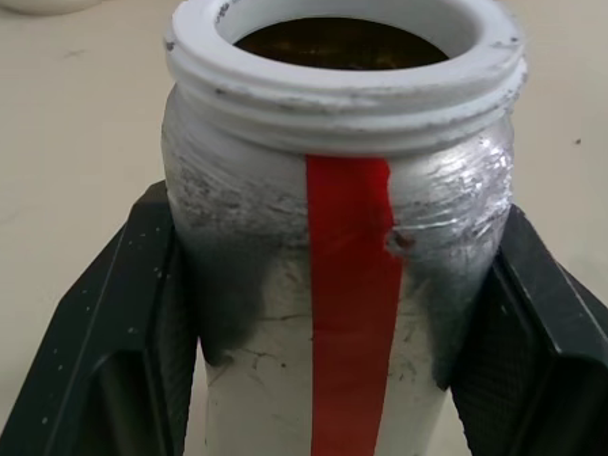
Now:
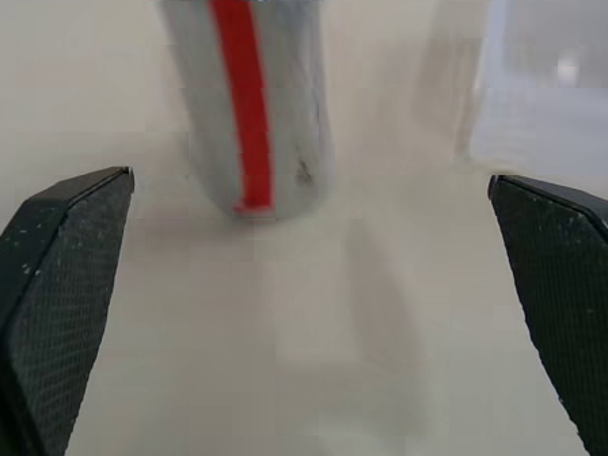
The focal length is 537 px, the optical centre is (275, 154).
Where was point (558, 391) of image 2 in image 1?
on the gripper
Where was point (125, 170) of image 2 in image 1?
on the gripper
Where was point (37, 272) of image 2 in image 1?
on the gripper
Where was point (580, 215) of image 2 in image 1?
on the gripper
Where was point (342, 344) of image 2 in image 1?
out of view
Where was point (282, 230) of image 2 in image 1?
out of view
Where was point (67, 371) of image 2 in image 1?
on the gripper
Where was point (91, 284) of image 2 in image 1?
on the gripper
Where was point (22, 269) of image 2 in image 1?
on the gripper
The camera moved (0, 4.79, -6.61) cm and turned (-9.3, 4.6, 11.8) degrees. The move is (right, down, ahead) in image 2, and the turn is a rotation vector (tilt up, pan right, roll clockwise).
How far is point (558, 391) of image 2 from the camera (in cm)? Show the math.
Same point in image 1: it moves with the camera, so can't triangulate
Depth ≈ 7.8 cm
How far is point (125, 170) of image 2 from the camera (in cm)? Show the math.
Same point in image 1: it moves with the camera, so can't triangulate
Depth ≈ 10.1 cm
